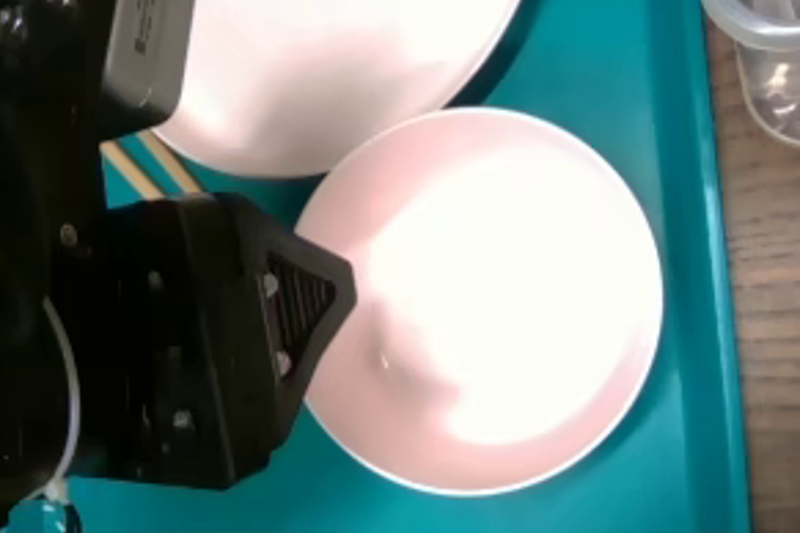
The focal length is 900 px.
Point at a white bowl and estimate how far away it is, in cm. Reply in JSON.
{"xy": [482, 375], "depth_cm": 31.4}
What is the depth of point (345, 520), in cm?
34.1
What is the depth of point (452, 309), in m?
0.319
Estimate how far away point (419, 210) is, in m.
0.321
